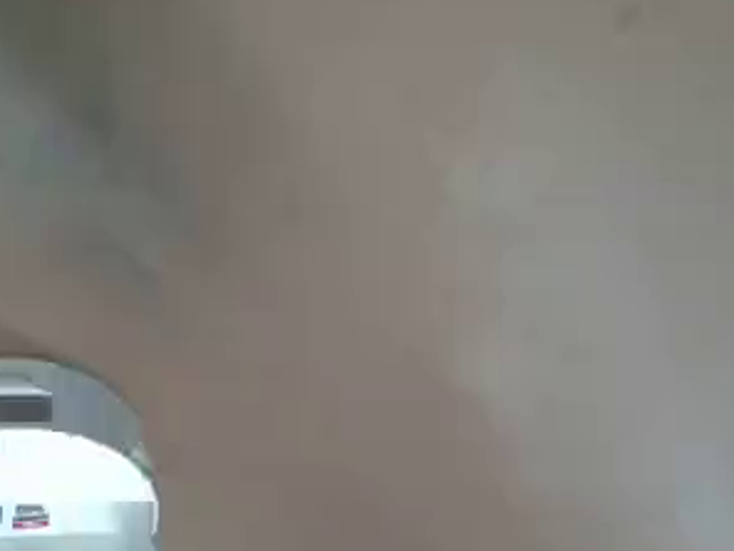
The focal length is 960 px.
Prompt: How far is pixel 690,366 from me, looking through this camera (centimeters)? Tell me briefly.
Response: 46.4cm, roughly.

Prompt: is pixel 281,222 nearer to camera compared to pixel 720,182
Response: Yes.

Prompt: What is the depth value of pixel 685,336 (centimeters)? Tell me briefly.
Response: Depth: 44.9cm.

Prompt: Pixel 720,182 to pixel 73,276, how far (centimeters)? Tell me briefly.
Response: Straight line: 24.6cm.

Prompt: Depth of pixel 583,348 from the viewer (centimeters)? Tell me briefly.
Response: Looks like 43.2cm.

